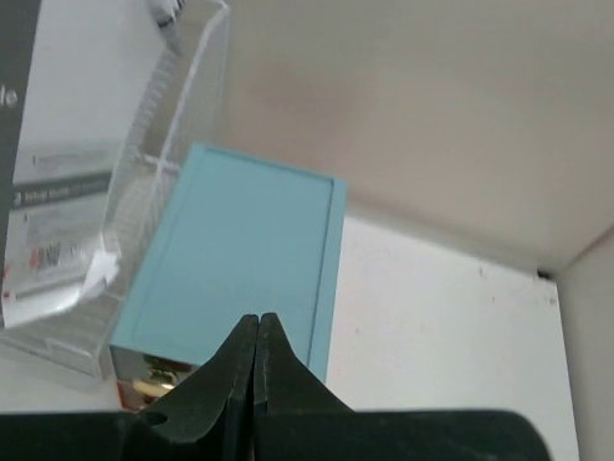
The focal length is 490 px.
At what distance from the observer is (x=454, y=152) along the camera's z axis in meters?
0.603

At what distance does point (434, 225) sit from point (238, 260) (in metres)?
0.367

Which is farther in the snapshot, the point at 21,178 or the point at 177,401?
the point at 21,178

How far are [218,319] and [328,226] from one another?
0.140 meters

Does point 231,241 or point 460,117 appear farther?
point 460,117

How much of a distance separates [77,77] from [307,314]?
23.5 cm

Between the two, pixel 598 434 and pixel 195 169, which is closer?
pixel 195 169

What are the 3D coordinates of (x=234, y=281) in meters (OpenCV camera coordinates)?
(-0.060, 0.042, 0.399)

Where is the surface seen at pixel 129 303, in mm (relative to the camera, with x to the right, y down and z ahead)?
(-135, 56, 364)

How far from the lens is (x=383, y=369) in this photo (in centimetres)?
54.3

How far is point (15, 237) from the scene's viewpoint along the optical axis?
29.5 centimetres

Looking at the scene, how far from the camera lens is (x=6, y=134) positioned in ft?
0.843

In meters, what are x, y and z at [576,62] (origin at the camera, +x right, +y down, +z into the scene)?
(0.260, -0.162, 0.497)

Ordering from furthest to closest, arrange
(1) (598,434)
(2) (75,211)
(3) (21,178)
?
(1) (598,434) → (2) (75,211) → (3) (21,178)

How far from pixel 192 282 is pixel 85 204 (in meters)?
0.106

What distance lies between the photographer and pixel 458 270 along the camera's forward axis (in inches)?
26.18

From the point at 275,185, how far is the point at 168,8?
0.190 metres

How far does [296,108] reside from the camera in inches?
23.84

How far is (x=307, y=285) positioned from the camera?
413mm

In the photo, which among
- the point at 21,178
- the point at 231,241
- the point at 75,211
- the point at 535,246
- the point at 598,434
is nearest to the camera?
the point at 21,178

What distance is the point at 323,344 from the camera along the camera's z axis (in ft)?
1.240

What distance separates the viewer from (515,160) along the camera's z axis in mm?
594

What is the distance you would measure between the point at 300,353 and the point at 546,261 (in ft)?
1.549
